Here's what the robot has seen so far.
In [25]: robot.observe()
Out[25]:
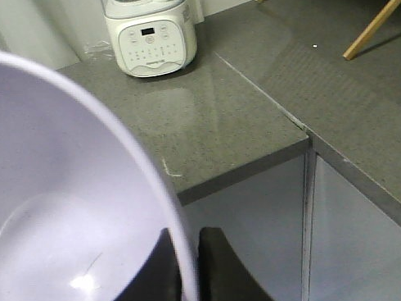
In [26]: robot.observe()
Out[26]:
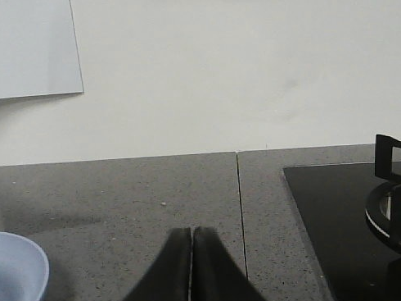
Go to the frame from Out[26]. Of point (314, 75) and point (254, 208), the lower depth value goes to point (254, 208).
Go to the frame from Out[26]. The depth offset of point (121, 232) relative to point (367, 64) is -17.9 cm.
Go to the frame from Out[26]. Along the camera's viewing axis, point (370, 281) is 29.8 cm out.
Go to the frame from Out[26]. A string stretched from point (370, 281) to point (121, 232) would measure 23.3 cm.
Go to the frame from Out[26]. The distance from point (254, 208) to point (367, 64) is 29.8 cm.
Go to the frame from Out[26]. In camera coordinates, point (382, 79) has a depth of 59.6 cm.
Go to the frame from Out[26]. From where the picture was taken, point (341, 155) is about 58.4 cm away.
